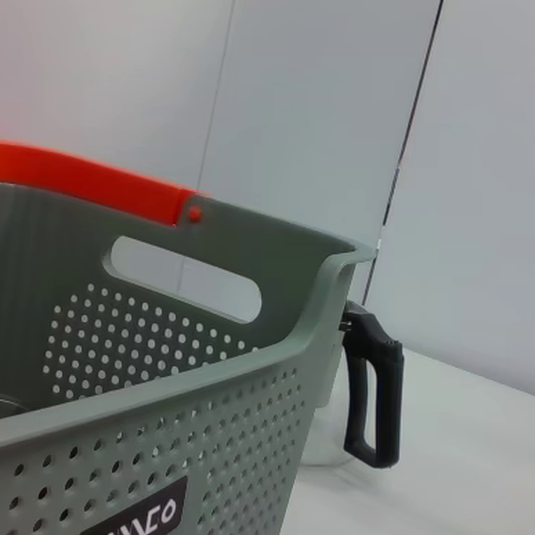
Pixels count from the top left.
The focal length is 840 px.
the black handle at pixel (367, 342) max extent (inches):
4.3
